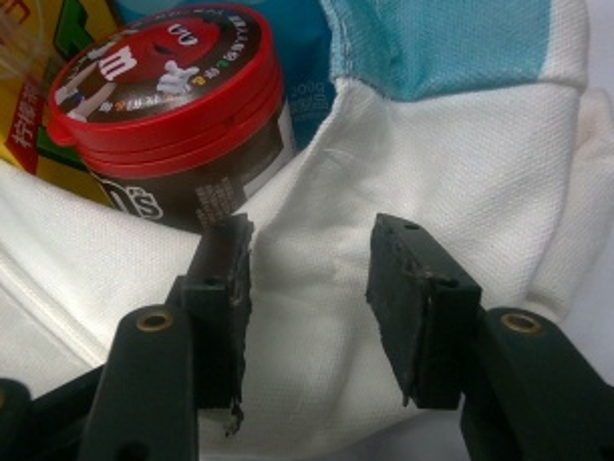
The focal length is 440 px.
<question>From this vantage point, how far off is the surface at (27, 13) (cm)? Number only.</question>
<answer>12.2</answer>
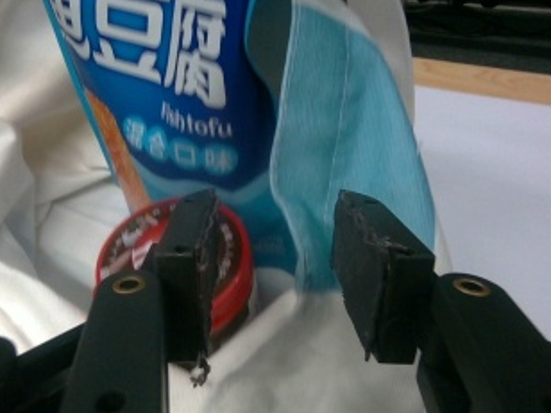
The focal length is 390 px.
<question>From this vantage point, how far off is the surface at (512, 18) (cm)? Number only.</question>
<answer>173.8</answer>
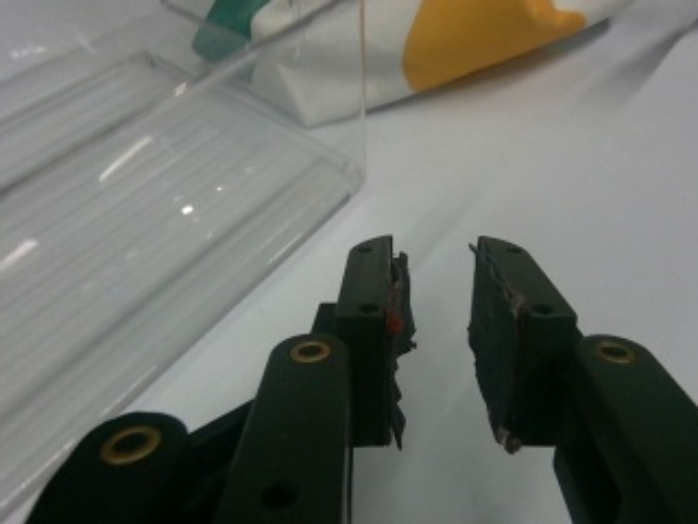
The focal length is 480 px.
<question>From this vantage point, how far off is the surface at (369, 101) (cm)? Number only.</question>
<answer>21.8</answer>
